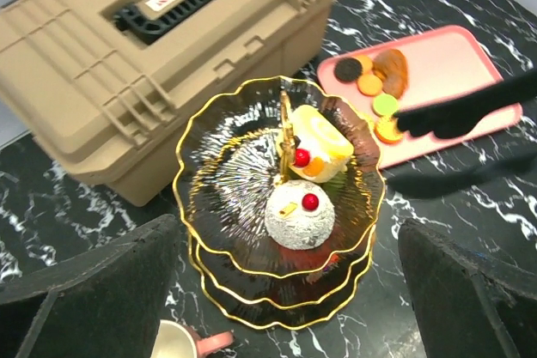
Suppose the image is rotated 180 degrees. Which of the white dome cake at [300, 216] or the yellow roll at [323, 143] would end up nearer the bottom edge?
A) the white dome cake B) the yellow roll
B) the yellow roll

If someone viewed this photo upside down, would the yellow roll at [323, 143] look higher than the white dome cake at [300, 216] to them?
A) yes B) no
B) no

